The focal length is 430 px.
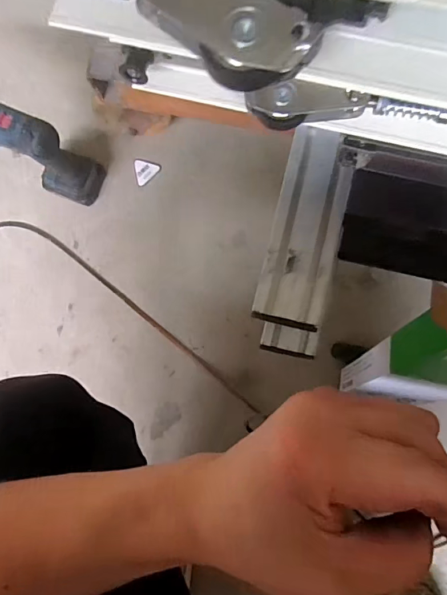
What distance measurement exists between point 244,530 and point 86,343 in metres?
0.57

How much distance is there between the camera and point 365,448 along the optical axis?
0.17 m

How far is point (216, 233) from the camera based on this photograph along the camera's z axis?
0.71 metres

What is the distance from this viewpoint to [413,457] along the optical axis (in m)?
0.17

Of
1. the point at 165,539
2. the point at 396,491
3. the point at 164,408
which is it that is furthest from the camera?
the point at 164,408

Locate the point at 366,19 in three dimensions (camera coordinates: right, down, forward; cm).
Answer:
(4.1, -7.9, 12.2)

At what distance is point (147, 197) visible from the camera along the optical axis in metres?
0.72

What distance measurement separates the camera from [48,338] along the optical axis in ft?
2.28

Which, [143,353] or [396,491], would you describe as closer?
[396,491]

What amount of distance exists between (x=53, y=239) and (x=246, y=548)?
25.35 inches

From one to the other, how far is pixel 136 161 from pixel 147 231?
118 millimetres

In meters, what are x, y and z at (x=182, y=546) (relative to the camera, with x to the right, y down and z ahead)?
(-0.019, 0.118, 0.204)

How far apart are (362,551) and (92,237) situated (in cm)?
64.2

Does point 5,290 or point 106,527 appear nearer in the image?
point 106,527

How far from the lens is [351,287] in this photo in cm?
67.5

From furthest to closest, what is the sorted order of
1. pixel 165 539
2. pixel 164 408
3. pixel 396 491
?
pixel 164 408 → pixel 165 539 → pixel 396 491

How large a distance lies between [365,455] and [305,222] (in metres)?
0.19

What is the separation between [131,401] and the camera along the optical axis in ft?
2.26

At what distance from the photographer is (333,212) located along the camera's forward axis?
320mm

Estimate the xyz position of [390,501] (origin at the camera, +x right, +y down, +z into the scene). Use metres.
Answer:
(0.062, 0.075, 0.160)

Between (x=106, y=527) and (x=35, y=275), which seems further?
(x=35, y=275)

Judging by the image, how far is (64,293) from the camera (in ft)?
2.31

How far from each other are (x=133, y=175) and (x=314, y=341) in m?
0.47
